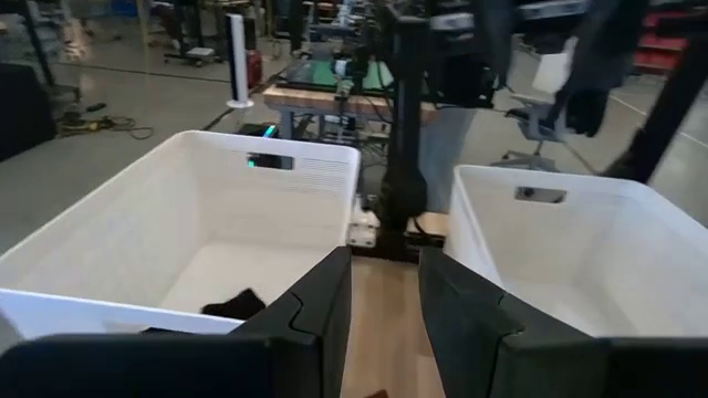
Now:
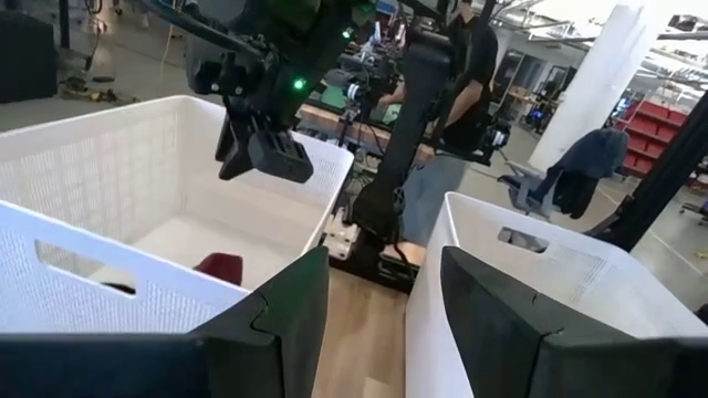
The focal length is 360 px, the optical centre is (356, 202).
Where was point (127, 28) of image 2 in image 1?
[103, 48]
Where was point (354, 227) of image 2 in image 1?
[373, 213]
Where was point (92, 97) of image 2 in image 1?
[91, 128]
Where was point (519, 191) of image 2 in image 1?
[529, 123]
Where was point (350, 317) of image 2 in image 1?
[389, 301]
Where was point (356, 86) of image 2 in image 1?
[344, 62]
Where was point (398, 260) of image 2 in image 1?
[422, 235]
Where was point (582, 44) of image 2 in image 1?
out of view
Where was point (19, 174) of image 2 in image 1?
[67, 255]
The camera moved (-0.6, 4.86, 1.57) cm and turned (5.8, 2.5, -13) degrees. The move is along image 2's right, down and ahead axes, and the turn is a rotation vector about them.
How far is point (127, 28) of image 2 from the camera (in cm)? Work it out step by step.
Same point in image 1: (103, 48)
Lens distortion: small
With the camera's turn undone = (103, 48) rotated by (-5.8, -2.5, 13) degrees = (128, 32)
Disparity in y = 32 − 28 = 4 px, too small to triangulate
Depth by eye ≈ 514.2 cm
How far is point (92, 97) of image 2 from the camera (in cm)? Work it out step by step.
Same point in image 1: (91, 128)
Lens distortion: small
With the camera's turn undone = (91, 128) rotated by (-5.8, -2.5, 13) degrees = (93, 104)
Disparity in y = 104 − 97 = 7 px, too small to triangulate
Depth by eye ≈ 310.5 cm
